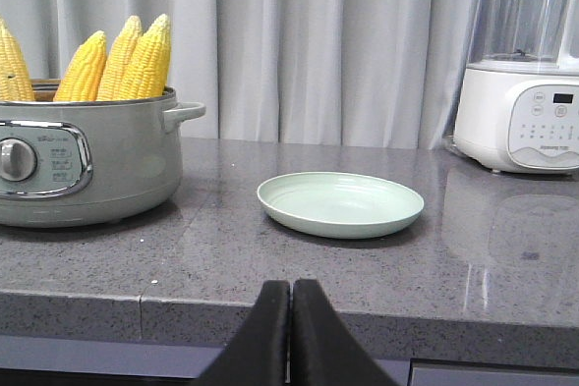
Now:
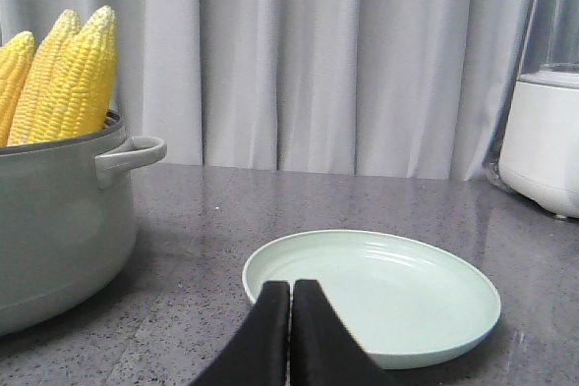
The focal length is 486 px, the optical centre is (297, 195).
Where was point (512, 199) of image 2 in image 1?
[463, 162]
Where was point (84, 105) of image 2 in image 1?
[152, 80]
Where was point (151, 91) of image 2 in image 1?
[178, 79]
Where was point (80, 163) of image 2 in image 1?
[152, 115]
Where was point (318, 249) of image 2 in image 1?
[308, 184]
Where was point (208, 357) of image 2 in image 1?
[237, 234]
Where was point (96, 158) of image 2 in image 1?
[163, 112]
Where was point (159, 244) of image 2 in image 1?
[194, 184]
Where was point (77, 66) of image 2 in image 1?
[147, 54]
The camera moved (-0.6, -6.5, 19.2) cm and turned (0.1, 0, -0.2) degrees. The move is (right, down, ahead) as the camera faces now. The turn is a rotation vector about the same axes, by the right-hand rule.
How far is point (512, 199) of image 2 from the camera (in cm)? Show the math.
Match in image 1: (463, 162)
Lens distortion: small
Corrected for the turn = (463, 162) rotated by (-0.1, 0, 0.2) degrees = (463, 163)
Shift in x = 463 - 512 = -49 px
Pixels from centre = 463 - 297 = 166 px
Depth = (focal length · move right - pixels from centre · move ahead) / shift = (486 · (-0.6) - 166 · 19.2) / (-49) = (-291.6 - 3187.2) / (-49) = -3478.8 / (-49) = 71.0 cm
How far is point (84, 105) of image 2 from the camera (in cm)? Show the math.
Match in image 1: (152, 80)
Lens distortion: small
Corrected for the turn = (152, 80) rotated by (-0.1, 0, 0.2) degrees = (152, 80)
Shift in x = 152 - 84 = 68 px
Pixels from centre = 152 - 297 = -145 px
Depth = (focal length · move right - pixels from centre · move ahead) / shift = (486 · (-0.6) - (-145) · 19.2) / 68 = (-291.6 - (-2784)) / 68 = 2492.4 / 68 = 36.7 cm
